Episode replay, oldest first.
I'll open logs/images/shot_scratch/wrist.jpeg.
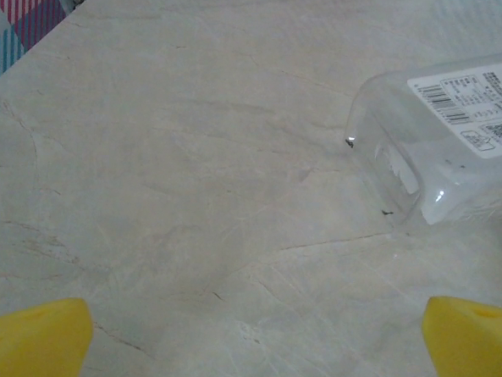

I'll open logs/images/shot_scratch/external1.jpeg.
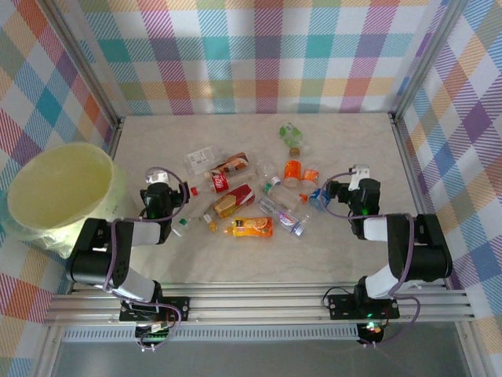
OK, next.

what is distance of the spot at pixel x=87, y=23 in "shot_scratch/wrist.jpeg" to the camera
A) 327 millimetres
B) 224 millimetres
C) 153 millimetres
A)
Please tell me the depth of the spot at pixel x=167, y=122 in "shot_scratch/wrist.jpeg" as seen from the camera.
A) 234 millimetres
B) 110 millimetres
A)
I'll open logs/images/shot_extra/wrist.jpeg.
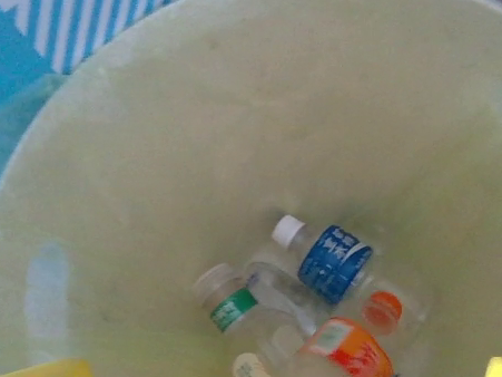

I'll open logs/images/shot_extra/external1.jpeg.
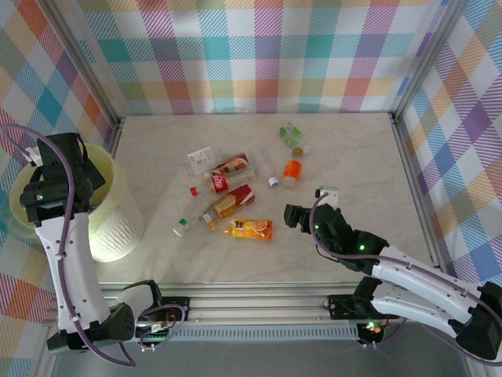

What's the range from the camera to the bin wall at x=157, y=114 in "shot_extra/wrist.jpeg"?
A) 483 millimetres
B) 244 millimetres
B)
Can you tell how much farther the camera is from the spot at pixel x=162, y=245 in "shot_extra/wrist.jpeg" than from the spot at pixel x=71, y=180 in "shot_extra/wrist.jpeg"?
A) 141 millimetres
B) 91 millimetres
B)
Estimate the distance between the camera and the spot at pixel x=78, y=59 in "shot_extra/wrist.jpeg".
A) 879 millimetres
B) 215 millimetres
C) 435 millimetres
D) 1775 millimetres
B)
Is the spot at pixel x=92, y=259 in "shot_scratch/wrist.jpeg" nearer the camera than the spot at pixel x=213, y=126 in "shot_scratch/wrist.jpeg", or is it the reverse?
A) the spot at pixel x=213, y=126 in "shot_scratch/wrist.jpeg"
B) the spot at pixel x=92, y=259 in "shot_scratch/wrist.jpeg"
B)
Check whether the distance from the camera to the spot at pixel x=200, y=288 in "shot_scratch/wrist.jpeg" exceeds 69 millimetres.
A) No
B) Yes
B)
